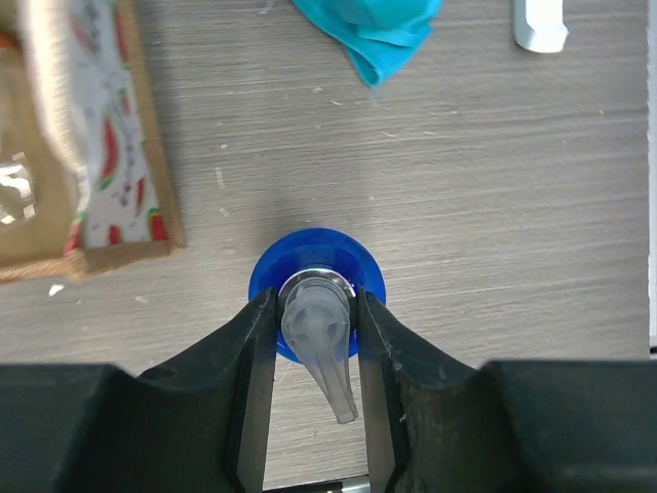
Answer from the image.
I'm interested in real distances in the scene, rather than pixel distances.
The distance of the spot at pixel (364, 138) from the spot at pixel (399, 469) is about 29 cm.
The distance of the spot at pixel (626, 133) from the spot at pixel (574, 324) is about 18 cm.
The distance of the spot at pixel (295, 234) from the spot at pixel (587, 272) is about 32 cm.
